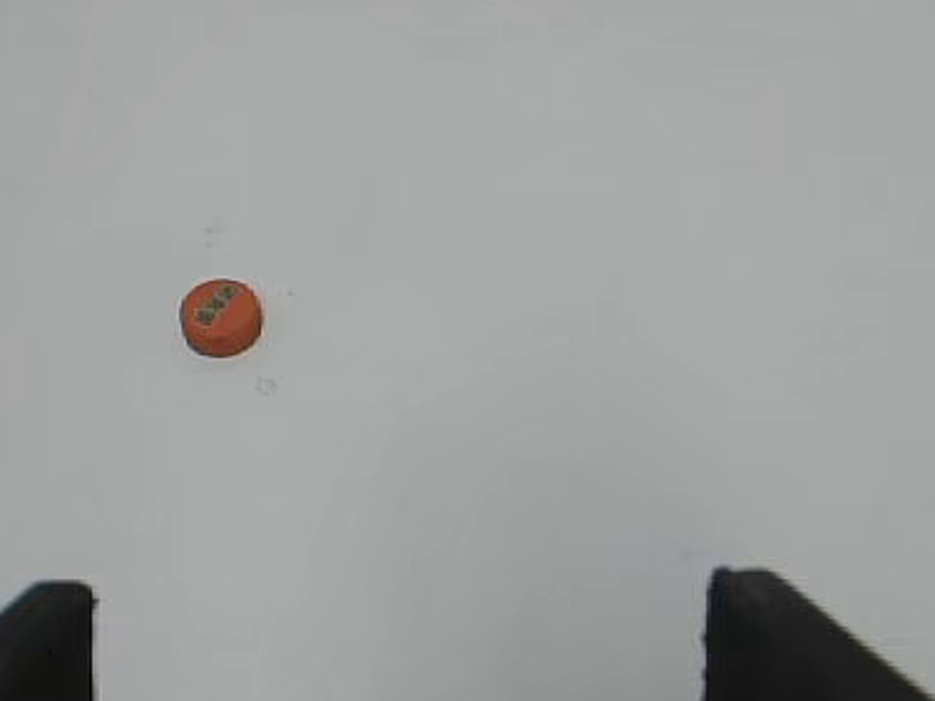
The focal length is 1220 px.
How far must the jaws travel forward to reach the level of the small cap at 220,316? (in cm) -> 30.7cm
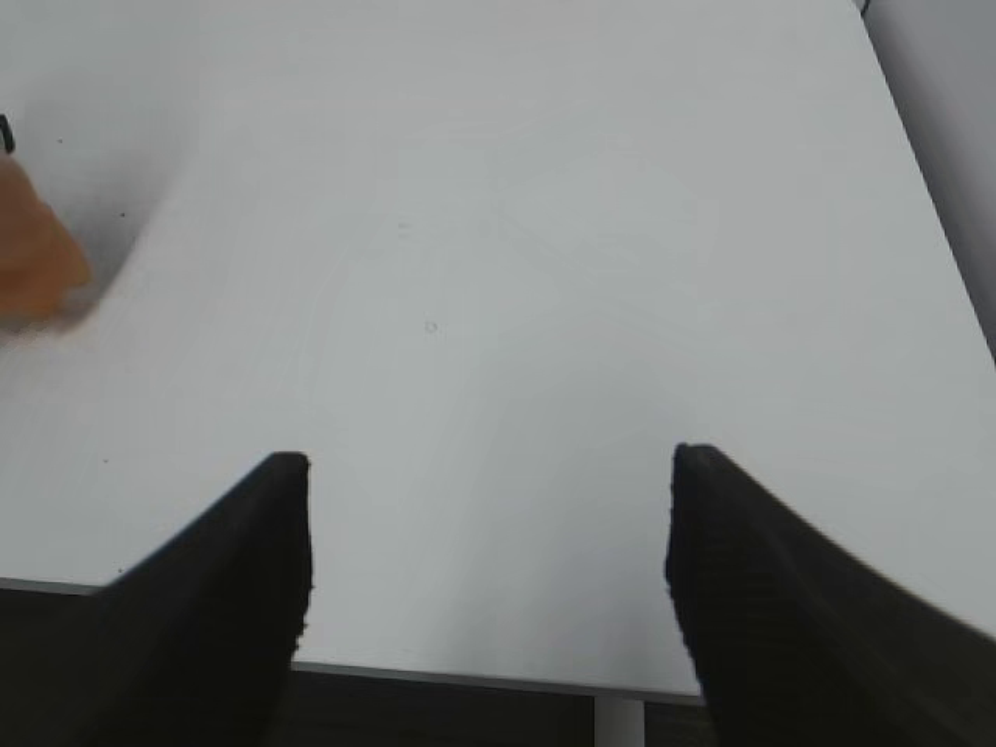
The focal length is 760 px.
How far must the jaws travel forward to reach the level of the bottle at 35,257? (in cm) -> 26.4cm
